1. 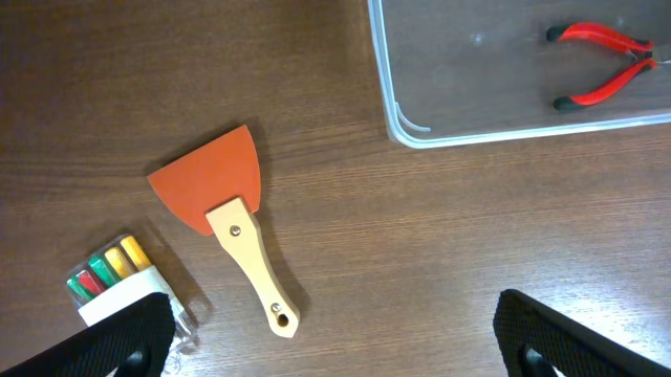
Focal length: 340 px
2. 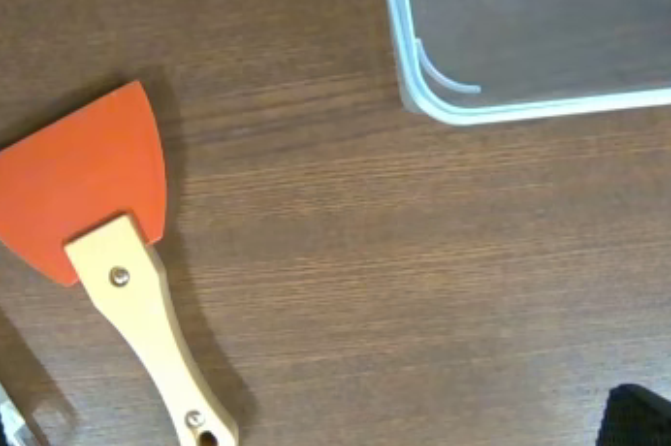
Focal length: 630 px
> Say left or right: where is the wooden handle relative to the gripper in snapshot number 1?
Left
